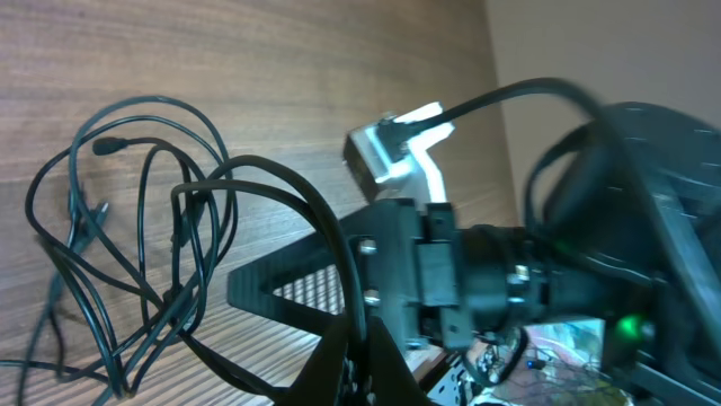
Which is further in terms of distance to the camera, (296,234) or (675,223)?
(296,234)

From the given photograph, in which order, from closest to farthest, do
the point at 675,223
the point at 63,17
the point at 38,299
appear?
the point at 675,223 → the point at 38,299 → the point at 63,17

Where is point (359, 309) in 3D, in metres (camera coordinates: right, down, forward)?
(0.000, 0.025, 0.087)

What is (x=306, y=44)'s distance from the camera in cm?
42.3

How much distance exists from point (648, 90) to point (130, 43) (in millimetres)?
831

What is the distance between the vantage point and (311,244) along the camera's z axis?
167 millimetres

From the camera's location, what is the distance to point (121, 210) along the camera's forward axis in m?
0.271

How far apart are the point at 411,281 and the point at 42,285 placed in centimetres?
24.3

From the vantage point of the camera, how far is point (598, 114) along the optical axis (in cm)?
15.3

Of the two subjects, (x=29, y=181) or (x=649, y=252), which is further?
(x=29, y=181)

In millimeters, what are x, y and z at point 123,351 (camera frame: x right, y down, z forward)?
(-169, 105, 257)

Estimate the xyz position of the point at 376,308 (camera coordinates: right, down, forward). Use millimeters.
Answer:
(6, 42, 147)

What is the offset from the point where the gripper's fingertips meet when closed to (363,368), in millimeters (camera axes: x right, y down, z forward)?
(1, 1, -18)

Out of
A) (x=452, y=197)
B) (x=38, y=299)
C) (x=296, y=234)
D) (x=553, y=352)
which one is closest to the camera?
(x=38, y=299)

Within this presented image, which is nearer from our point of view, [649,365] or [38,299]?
[649,365]

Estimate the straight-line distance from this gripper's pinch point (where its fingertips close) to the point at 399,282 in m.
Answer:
0.057

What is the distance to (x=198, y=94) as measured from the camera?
323 millimetres

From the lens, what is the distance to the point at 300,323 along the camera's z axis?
0.155 metres

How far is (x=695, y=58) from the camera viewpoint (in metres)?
0.635

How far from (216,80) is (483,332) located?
306 millimetres

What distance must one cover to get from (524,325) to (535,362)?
102.80 inches

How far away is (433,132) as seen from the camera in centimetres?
20.9

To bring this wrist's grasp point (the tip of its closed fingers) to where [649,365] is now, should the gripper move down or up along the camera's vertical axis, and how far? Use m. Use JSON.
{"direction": "down", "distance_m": 0.041}

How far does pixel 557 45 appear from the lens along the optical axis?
0.762 metres

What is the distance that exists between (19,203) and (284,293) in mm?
199

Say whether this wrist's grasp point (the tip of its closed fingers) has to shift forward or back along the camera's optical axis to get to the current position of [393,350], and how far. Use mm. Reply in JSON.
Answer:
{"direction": "back", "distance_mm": 23}

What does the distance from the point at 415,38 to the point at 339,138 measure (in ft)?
0.882
